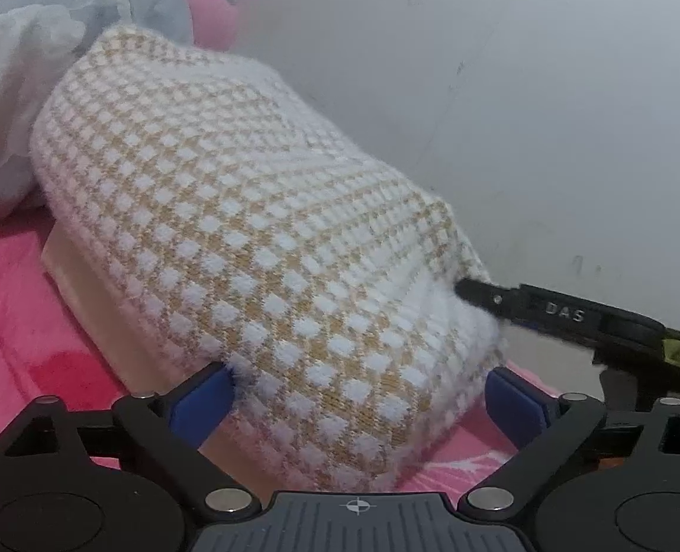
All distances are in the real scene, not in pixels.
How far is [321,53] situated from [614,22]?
0.79 meters

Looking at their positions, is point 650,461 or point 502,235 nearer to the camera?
point 650,461

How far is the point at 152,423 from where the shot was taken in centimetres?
8.7

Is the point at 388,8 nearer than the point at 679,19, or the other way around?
the point at 679,19

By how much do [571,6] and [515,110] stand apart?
0.31 metres

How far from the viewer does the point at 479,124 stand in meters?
1.00

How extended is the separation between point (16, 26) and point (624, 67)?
1.09 metres

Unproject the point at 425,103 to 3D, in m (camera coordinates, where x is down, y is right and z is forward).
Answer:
(-0.434, 0.212, 1.047)

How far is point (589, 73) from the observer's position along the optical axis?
0.83 meters

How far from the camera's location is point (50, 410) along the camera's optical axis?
0.09 meters

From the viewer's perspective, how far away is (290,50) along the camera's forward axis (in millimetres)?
1190

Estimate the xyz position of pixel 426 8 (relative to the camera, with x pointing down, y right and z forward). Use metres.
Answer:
(-0.676, 0.212, 0.967)

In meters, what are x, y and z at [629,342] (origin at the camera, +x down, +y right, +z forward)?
(0.040, 0.167, 0.217)

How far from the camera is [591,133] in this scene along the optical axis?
2.875 ft

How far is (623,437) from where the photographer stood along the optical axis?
8.1 centimetres

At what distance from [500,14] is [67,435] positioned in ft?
3.73

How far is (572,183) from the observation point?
0.93 m

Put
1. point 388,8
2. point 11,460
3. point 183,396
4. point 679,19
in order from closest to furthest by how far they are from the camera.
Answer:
point 11,460, point 183,396, point 679,19, point 388,8

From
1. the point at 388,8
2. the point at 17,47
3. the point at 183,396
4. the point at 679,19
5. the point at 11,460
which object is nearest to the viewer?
the point at 11,460

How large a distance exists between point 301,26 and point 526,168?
0.75 meters

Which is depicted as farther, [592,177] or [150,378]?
[592,177]

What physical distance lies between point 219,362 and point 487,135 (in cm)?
100.4

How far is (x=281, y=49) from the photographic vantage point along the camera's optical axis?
120.6 centimetres
